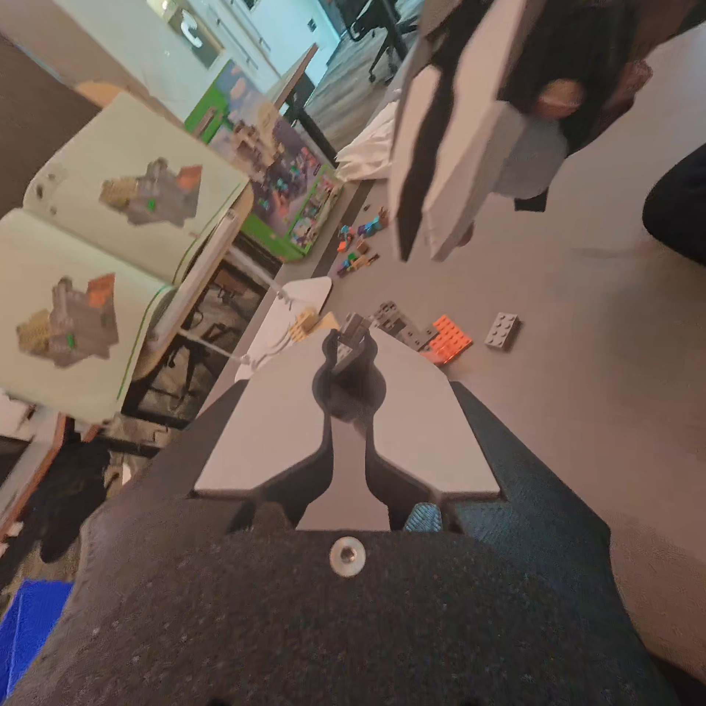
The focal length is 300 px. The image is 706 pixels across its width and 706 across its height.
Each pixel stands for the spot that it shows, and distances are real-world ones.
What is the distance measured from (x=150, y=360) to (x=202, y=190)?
23.7cm

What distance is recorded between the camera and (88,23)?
3088 millimetres

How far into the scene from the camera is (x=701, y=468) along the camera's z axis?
16.1 cm

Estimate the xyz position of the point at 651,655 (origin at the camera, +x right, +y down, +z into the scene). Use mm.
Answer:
(145, 147, 144)

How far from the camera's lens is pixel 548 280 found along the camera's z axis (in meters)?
0.26

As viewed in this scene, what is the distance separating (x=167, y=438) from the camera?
2361 mm

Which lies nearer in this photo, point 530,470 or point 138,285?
point 530,470

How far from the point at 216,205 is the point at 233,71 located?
27.1 centimetres

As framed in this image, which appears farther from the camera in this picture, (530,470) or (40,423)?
(40,423)

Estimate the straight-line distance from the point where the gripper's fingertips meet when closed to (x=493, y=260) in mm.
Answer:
237

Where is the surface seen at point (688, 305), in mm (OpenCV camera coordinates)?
(220, -31, 194)

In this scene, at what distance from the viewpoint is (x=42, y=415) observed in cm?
320.1

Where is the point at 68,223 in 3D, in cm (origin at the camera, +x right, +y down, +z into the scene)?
(-32.9, -15.0, 34.2)

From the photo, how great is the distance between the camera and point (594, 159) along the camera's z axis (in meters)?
0.29

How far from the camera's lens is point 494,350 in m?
0.26

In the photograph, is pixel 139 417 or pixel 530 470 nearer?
pixel 530 470

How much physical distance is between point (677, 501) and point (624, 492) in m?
0.02

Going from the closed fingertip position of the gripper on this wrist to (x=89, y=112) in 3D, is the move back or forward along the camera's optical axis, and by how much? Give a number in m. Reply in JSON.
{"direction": "forward", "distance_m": 0.220}

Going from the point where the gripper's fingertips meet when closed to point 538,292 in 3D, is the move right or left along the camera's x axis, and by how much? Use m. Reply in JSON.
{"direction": "right", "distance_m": 0.166}

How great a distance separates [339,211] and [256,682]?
65.0 centimetres

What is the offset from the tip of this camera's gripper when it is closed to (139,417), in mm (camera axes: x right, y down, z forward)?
(-1210, 377, 1535)

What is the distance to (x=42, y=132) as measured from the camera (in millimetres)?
347

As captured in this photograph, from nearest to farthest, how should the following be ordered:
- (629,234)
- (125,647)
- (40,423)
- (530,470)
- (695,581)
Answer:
(125,647)
(530,470)
(695,581)
(629,234)
(40,423)

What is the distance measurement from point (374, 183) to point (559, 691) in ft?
2.08

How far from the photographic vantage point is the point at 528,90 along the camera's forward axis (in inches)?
3.96

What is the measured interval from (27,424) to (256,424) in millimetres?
4735

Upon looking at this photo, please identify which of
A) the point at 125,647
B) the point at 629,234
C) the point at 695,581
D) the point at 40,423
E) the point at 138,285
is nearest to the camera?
the point at 125,647
